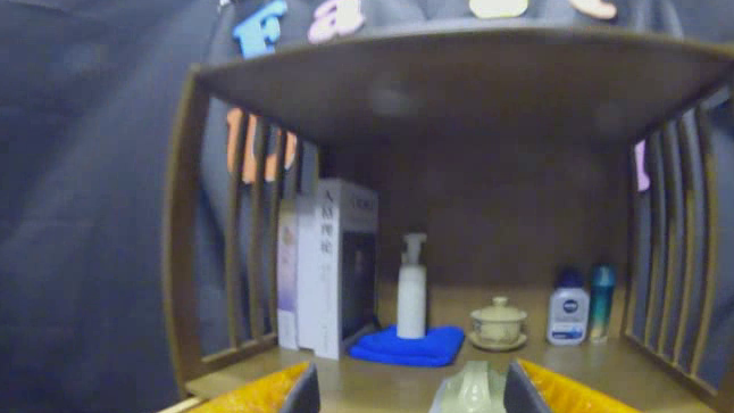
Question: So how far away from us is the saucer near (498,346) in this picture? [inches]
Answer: 18.0

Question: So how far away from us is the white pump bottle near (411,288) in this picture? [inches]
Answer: 21.3

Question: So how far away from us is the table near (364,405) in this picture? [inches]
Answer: 12.3

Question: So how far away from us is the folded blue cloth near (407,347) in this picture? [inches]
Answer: 17.4

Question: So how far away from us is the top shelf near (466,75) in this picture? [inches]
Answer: 13.9

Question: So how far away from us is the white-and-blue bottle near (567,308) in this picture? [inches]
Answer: 18.4

